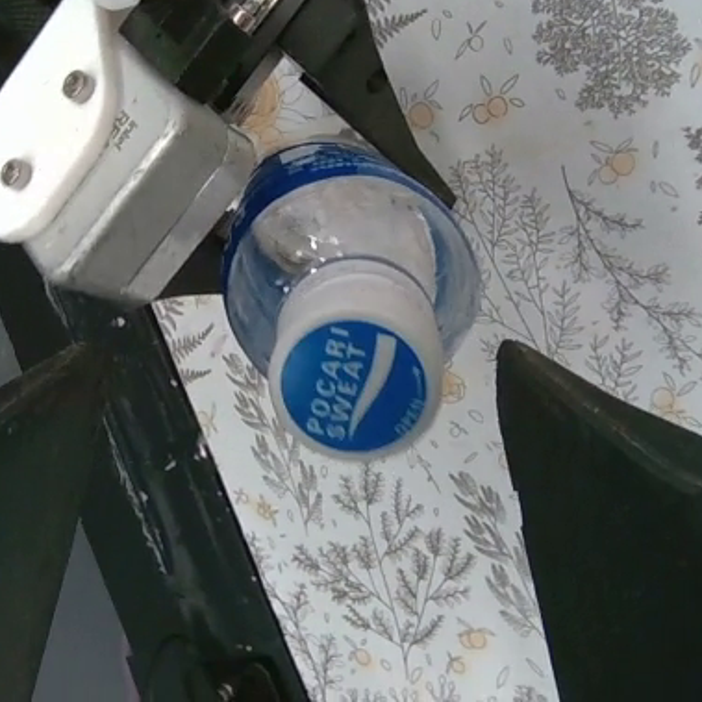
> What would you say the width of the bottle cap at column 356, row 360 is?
2.7 centimeters or so.
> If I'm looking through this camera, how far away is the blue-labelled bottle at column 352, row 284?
12.5 centimeters, roughly.
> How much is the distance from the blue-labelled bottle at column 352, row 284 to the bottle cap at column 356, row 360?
They're about 1.4 centimeters apart.
